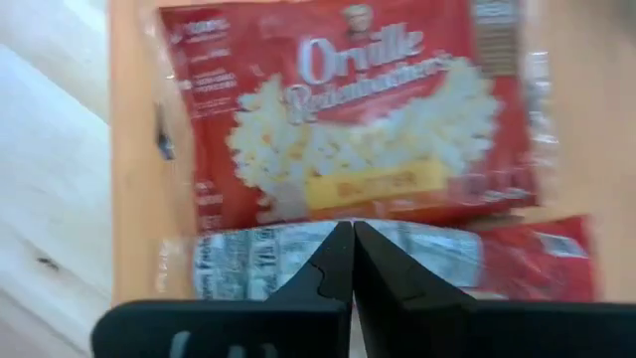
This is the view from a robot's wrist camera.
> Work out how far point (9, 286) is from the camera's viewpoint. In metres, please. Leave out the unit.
0.162
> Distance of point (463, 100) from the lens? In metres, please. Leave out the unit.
0.140
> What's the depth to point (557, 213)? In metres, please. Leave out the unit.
0.177
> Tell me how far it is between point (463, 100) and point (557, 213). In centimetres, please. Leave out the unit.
9.4
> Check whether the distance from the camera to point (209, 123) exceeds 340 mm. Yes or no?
no
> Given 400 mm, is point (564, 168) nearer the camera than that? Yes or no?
yes
